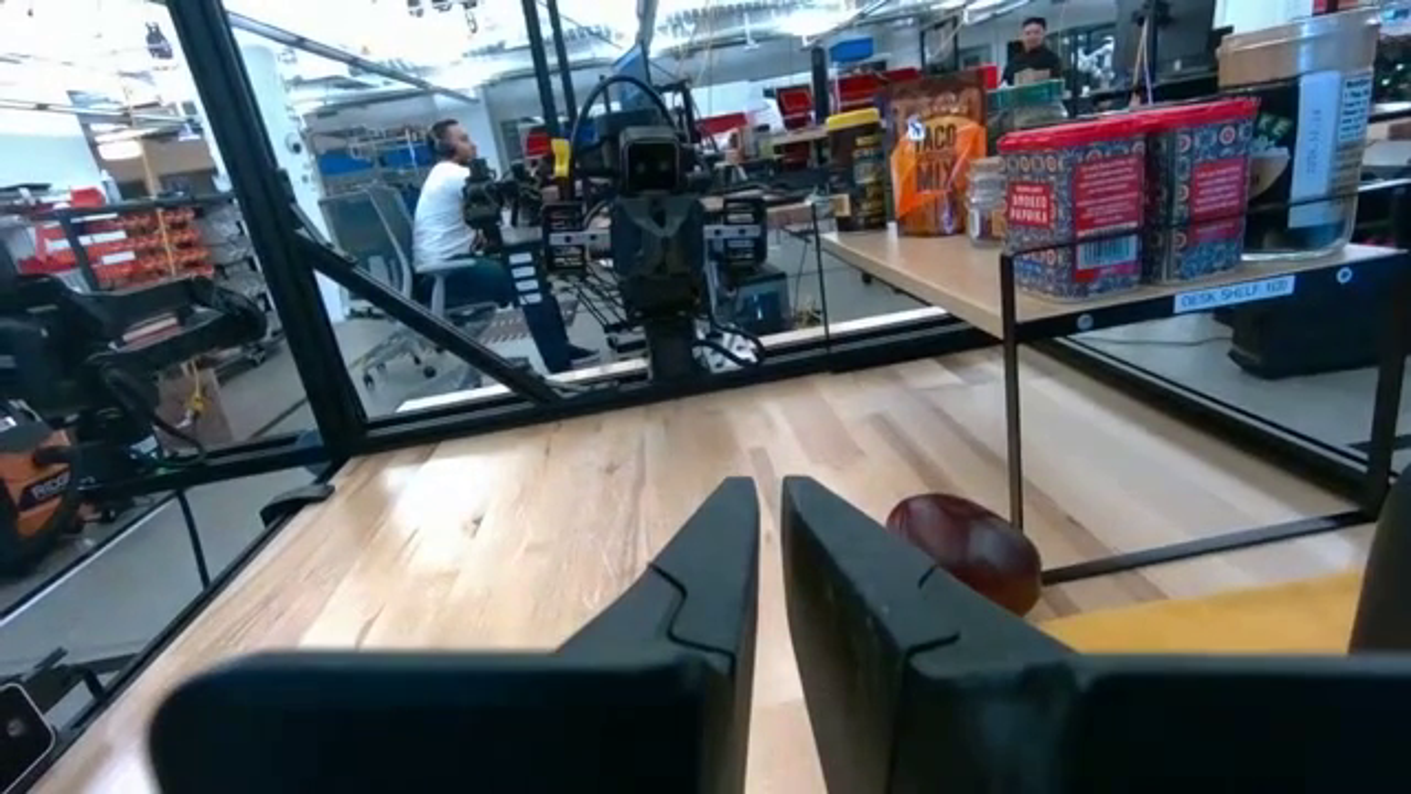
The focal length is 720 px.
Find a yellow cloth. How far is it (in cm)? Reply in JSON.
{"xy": [1290, 618], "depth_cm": 30.7}
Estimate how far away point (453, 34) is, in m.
3.647
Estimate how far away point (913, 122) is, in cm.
64.3
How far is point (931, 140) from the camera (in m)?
0.637
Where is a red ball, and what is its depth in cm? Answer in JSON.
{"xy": [966, 539], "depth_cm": 33.3}
